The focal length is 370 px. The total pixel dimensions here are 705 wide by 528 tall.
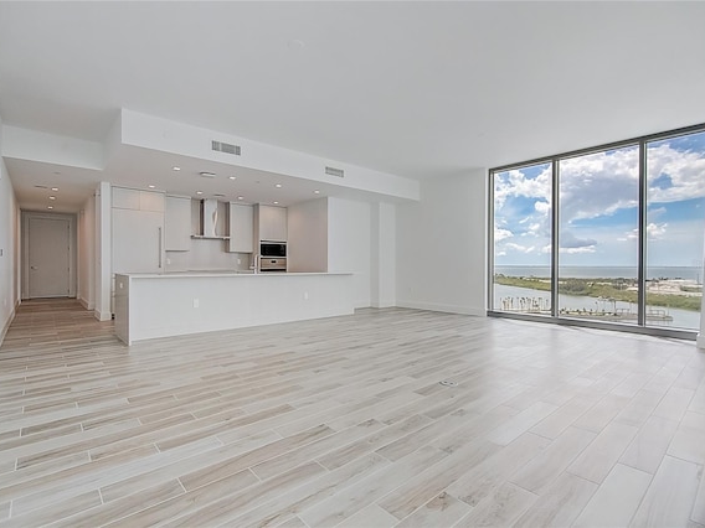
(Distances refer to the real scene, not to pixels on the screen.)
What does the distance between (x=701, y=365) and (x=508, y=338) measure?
6.50 ft

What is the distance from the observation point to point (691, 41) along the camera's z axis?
3.33 m

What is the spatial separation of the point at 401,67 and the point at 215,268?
272 inches

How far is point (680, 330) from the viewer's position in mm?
5548

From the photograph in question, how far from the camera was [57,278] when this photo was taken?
34.2ft

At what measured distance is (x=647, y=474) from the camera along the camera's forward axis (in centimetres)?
199

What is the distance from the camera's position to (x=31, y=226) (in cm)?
1008

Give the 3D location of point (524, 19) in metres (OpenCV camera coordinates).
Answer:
(1.33, -1.91, 2.95)

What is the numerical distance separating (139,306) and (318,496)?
425cm

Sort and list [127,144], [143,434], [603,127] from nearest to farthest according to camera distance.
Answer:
[143,434] → [127,144] → [603,127]

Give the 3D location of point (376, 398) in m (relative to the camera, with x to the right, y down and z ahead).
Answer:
(0.19, 1.08, 2.98)

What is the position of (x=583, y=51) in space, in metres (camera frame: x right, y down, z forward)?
(2.06, -1.90, 3.41)

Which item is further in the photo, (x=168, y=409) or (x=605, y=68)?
(x=605, y=68)

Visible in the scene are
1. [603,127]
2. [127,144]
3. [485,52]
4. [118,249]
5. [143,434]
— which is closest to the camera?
[143,434]

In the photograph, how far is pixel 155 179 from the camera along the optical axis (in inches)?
250

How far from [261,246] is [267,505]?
7806 millimetres

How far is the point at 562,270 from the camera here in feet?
22.2

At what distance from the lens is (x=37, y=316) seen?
6918mm

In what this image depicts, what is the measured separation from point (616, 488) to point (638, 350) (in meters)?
3.72

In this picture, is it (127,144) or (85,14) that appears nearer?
(85,14)

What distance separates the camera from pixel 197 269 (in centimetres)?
871

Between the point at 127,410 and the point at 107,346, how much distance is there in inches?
98.2

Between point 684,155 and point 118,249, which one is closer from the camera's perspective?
point 684,155
